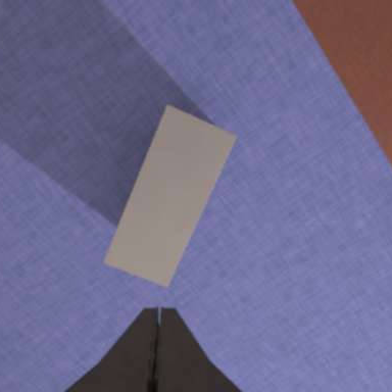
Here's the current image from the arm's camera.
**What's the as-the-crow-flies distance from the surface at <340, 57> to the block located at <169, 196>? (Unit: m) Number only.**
0.844

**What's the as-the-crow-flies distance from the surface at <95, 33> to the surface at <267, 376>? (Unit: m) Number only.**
0.353

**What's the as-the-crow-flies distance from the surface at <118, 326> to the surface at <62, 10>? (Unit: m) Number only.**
0.276

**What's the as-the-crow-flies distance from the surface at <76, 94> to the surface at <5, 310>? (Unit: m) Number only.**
0.211

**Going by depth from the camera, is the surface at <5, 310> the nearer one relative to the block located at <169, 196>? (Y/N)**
N.

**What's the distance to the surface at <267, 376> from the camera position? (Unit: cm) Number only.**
32.4

